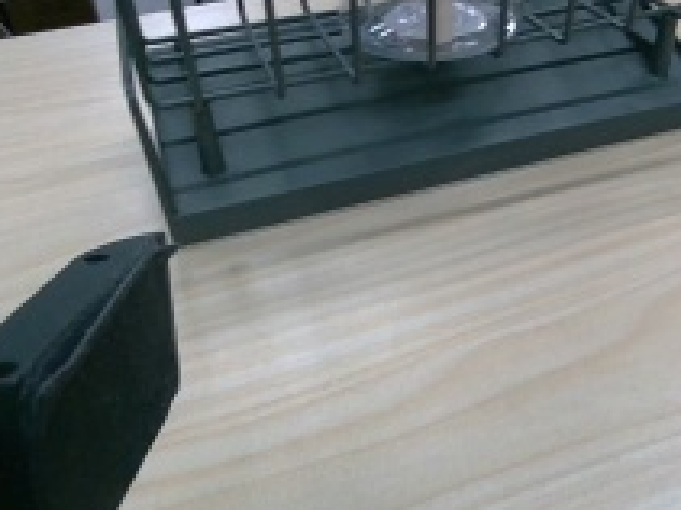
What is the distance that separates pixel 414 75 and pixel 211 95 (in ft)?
0.274

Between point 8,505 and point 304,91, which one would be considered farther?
point 304,91

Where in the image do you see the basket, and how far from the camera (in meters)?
(237, 163), 0.262 meters

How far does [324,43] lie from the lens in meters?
0.298

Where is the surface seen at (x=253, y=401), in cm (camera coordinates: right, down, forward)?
(-2.4, 4.1, 19.9)

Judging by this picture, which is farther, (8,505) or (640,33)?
(640,33)

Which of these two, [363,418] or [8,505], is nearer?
[8,505]

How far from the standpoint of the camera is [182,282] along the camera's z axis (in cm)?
24.0

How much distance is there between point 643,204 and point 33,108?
0.935 feet

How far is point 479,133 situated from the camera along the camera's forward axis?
0.885 ft

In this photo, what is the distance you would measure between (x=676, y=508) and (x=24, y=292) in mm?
207

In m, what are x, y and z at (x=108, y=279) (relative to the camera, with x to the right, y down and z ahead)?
(-0.028, 0.003, 0.086)

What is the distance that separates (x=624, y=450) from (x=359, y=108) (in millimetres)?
163

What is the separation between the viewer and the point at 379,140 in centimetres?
26.8

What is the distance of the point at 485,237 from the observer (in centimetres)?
24.5

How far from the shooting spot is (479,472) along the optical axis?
0.574ft

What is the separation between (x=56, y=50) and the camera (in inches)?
16.00

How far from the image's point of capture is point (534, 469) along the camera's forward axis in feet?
0.571
